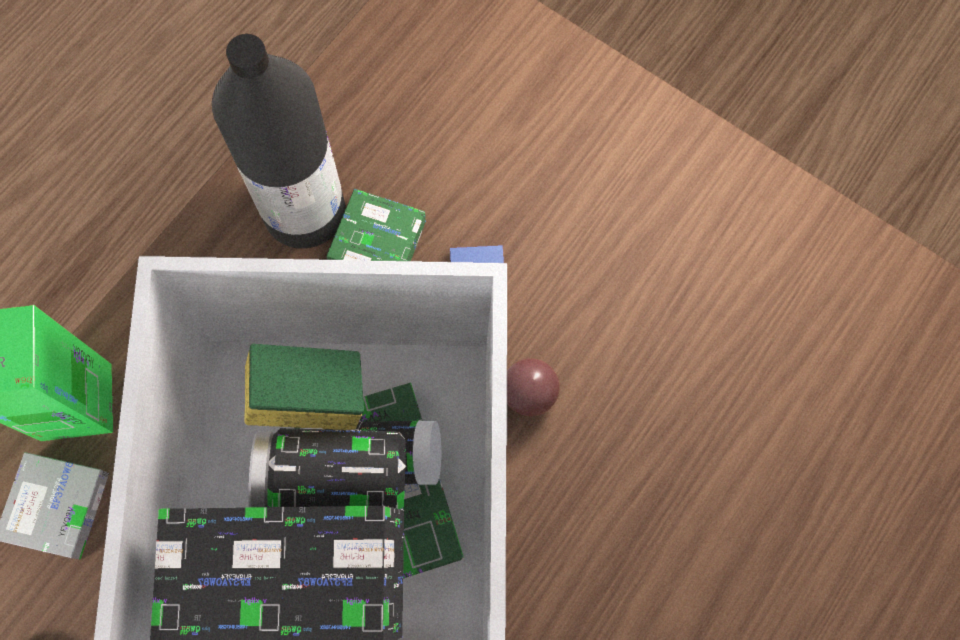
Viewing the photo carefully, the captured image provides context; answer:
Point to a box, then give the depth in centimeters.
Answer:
[52, 505], 95.9 centimeters

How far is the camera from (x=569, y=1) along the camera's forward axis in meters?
2.012

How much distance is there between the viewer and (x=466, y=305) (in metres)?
0.905

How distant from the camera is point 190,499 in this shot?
957 millimetres

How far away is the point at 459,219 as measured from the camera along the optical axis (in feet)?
3.541

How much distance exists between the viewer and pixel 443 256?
42.00 inches

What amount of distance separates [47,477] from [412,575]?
1.179ft

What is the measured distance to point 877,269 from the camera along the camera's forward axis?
3.520ft

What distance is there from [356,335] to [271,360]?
176 millimetres

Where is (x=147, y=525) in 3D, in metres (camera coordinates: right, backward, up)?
(-0.270, -0.826, -0.167)

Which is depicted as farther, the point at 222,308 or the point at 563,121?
the point at 563,121

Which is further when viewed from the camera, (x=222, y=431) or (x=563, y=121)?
(x=563, y=121)

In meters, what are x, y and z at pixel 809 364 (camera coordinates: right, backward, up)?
(0.338, -1.041, -0.046)

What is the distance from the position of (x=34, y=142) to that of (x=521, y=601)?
1.410 metres

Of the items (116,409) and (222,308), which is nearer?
(222,308)

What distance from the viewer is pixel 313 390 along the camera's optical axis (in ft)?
2.731

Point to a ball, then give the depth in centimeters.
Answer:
(531, 387), 97.0 centimeters

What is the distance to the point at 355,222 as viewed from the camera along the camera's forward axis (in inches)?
41.12

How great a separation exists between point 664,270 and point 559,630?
0.381 metres
